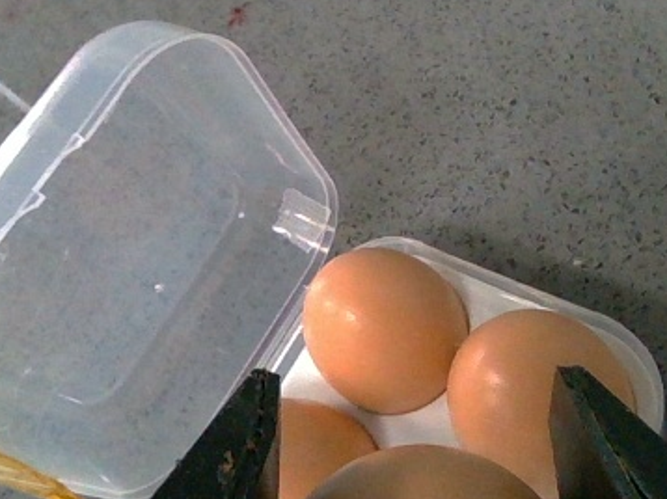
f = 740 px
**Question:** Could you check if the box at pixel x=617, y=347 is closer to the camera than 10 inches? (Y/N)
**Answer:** Y

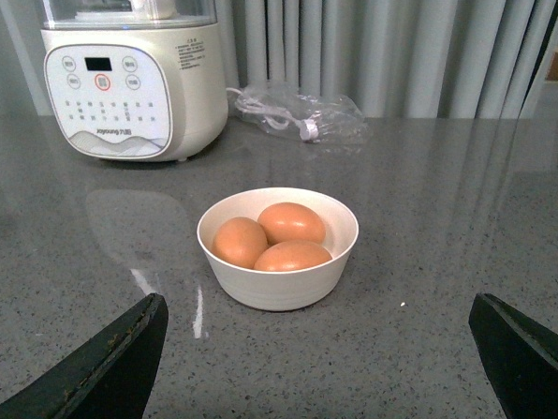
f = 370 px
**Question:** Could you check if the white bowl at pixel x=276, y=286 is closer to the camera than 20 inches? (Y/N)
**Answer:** Y

